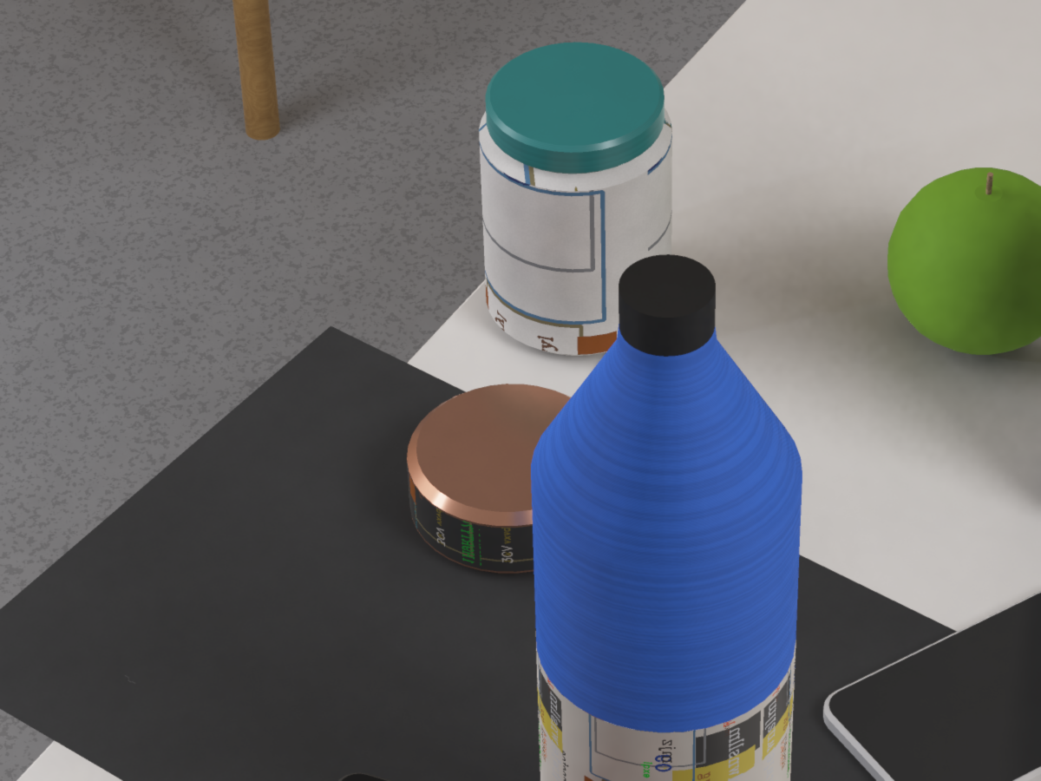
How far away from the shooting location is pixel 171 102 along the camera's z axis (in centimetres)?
281.6

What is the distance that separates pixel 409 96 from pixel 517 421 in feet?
4.658

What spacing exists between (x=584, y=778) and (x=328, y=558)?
10.96 inches

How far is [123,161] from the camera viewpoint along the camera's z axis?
2760 mm

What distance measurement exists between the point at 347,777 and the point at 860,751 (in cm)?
19.7

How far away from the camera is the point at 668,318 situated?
1046mm

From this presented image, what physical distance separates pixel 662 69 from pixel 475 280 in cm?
30.4

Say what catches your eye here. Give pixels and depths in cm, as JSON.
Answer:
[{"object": "jar", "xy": [572, 191], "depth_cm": 143.2}, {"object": "can", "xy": [480, 475], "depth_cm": 139.7}]

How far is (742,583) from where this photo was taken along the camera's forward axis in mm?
1092

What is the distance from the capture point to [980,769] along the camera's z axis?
1.308 meters

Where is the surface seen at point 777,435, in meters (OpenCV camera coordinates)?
(0.082, 0.014, 1.098)

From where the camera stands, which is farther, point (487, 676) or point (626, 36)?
point (626, 36)

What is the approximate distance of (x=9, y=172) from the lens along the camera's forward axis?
2754mm

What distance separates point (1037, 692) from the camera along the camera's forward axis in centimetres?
133.7

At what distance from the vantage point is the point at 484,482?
1.394m

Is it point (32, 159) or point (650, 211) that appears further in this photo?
point (32, 159)

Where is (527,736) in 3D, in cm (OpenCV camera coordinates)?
(0.3, 13.5, 133.8)

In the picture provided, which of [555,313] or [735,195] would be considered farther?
[735,195]
